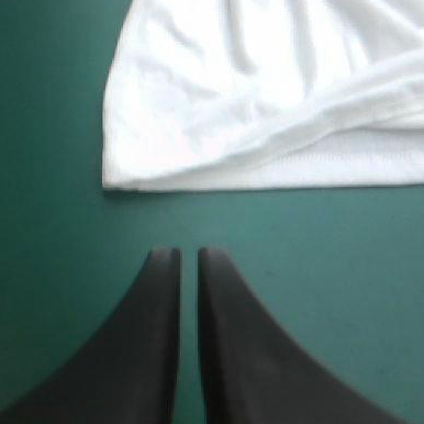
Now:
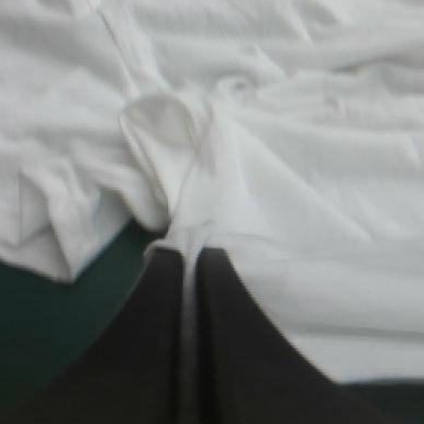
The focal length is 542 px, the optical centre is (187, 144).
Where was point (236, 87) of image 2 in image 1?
out of view
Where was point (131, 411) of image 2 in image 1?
on the gripper
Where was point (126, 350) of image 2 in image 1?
on the gripper
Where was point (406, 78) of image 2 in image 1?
out of view
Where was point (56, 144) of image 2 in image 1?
out of view
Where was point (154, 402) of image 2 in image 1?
on the gripper
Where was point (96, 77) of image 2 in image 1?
out of view
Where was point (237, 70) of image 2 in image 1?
out of view
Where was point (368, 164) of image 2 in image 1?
out of view
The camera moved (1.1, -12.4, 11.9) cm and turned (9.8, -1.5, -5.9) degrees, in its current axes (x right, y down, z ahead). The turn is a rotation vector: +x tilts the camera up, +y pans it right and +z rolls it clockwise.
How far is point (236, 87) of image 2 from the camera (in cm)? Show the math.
Match in image 1: out of view, so can't triangulate
Estimated depth ≈ 28.2 cm
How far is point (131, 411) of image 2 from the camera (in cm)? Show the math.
Match in image 1: it moves with the camera, so can't triangulate
Estimated depth ≈ 6.2 cm
